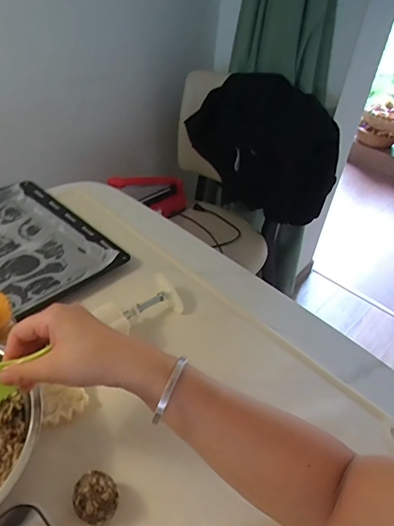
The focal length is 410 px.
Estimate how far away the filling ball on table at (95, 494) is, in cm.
38.1
